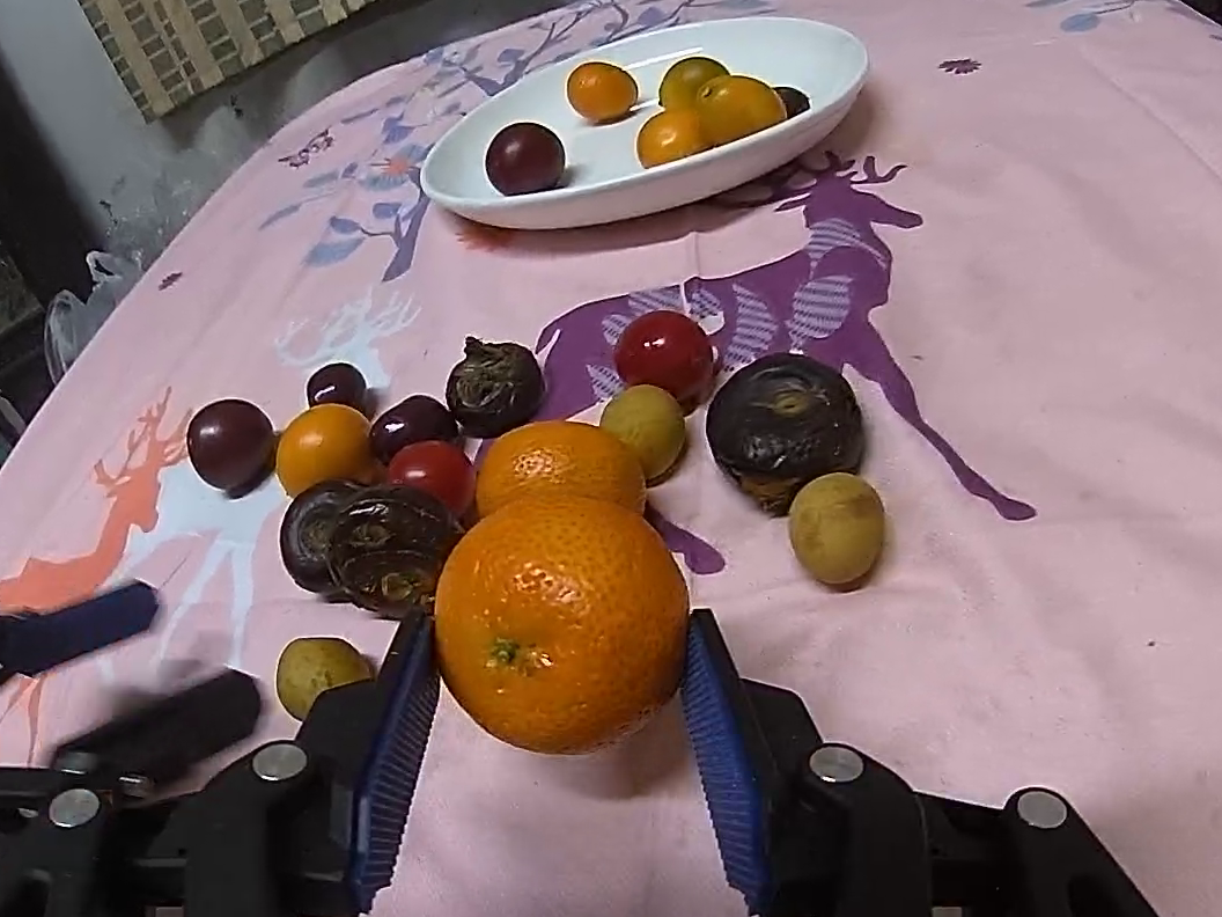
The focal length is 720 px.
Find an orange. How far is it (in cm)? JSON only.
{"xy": [562, 626], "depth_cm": 10.4}
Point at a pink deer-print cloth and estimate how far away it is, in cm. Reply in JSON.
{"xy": [1076, 413], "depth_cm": 16.1}
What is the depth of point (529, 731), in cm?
10.5
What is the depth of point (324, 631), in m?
0.213
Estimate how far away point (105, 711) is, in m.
0.221
